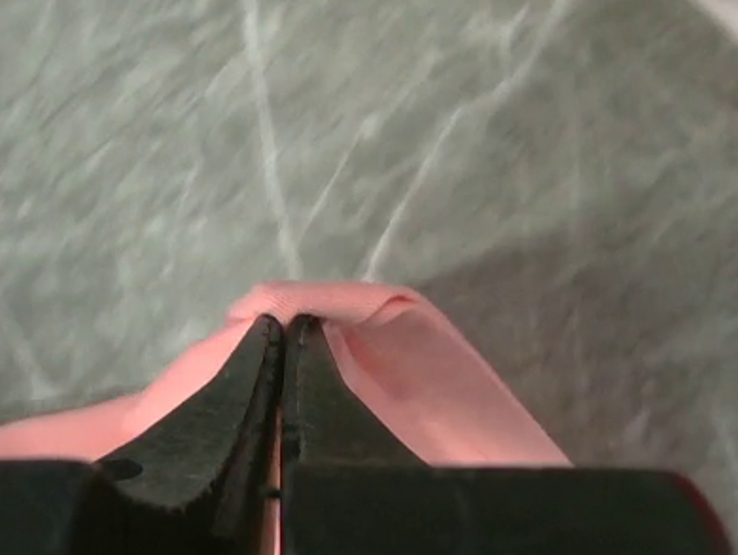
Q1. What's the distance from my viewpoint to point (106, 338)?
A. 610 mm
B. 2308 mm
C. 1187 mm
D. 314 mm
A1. D

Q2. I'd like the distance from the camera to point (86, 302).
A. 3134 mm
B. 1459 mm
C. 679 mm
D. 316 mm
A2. D

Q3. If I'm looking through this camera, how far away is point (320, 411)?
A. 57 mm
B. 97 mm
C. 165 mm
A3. B

